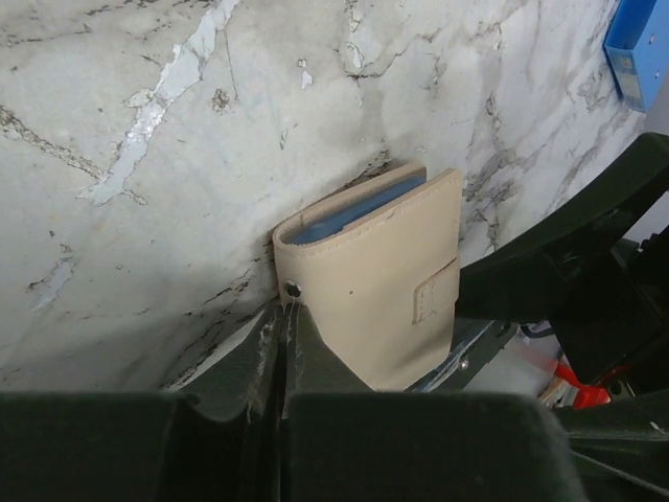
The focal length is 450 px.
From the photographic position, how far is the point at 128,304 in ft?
0.368

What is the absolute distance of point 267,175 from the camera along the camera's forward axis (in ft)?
0.437

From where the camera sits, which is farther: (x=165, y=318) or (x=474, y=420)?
(x=165, y=318)

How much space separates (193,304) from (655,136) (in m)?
0.188

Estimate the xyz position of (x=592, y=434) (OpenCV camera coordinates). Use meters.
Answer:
(0.083, 0.059, 0.149)

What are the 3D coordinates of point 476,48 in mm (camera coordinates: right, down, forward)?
(61, -88, 201)

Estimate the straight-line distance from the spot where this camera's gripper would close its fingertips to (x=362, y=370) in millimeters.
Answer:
47

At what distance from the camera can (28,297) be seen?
0.093 metres

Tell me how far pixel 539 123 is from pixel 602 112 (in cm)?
16.6

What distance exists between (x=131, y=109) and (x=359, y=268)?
84 millimetres

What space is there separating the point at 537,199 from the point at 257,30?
0.307m

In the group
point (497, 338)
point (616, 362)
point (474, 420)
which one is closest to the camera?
point (474, 420)

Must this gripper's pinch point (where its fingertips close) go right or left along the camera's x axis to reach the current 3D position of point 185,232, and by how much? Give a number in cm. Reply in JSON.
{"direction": "left", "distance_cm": 2.4}

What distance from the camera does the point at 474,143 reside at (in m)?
0.235

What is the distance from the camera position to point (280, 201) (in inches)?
5.58

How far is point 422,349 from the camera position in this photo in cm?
20.4

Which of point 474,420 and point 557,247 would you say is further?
point 557,247

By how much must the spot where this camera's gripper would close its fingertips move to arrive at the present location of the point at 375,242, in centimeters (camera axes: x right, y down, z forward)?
(2.9, -2.4, 0.3)

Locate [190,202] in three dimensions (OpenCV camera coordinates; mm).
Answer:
(-37, -13, 116)

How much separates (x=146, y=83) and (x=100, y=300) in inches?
2.04

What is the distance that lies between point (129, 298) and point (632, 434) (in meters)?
0.154

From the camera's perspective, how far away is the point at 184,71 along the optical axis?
10.2 cm

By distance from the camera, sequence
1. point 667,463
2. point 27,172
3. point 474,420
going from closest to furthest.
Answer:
point 474,420 < point 27,172 < point 667,463

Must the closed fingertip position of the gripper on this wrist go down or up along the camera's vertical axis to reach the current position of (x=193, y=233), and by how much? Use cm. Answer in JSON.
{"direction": "up", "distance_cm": 2.5}

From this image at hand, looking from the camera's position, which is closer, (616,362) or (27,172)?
(27,172)

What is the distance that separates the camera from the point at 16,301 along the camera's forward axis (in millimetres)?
91

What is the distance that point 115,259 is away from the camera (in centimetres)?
10.5
